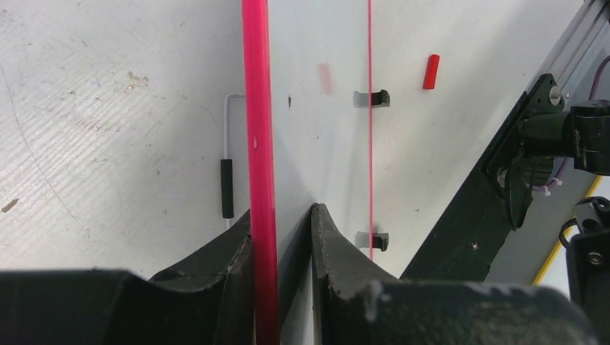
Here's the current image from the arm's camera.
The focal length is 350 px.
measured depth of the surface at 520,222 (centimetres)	51.7
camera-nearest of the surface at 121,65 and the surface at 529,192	surface at 121,65
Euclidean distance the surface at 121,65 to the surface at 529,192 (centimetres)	55.8
